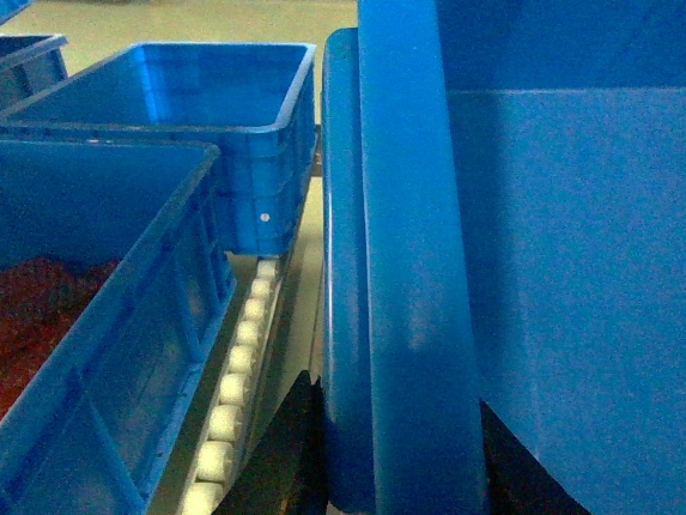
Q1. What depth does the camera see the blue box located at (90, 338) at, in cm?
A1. I'd estimate 25.7 centimetres.

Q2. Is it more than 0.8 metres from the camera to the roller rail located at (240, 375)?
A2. No.

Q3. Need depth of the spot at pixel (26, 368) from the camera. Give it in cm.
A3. The spot at pixel (26, 368) sits about 39.0 centimetres away.

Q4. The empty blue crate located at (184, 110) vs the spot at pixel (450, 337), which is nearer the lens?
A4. The spot at pixel (450, 337), it seems.

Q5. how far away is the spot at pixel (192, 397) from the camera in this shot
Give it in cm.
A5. I'd estimate 40.1 centimetres.

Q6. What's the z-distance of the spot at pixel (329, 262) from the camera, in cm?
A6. Its depth is about 8.6 centimetres.

